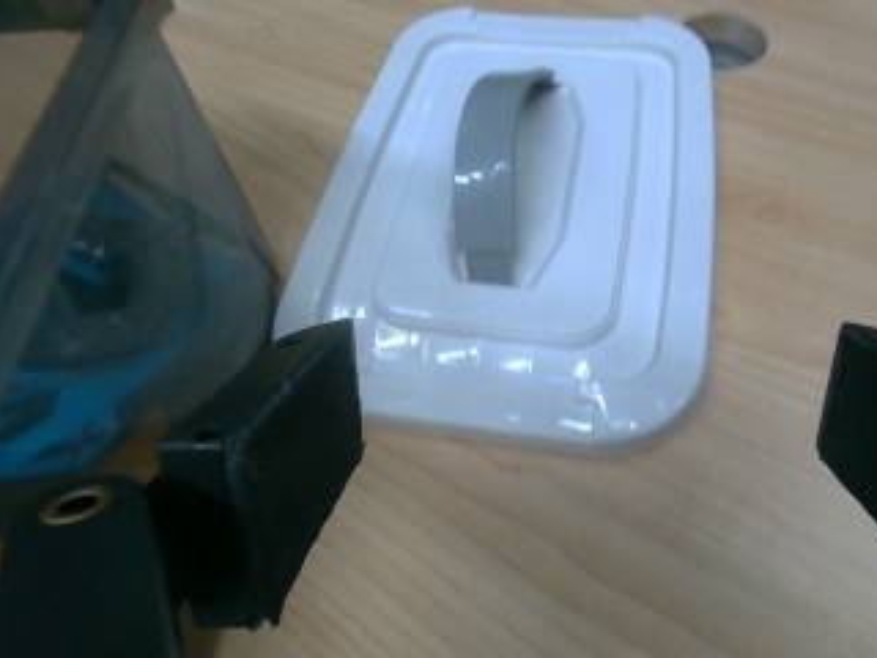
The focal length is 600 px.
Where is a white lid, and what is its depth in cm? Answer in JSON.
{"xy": [554, 363], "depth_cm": 22.1}
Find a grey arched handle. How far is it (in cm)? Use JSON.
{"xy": [486, 143], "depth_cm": 22.7}
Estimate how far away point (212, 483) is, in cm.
6.4
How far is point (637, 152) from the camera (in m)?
0.27
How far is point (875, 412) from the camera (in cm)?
8.5
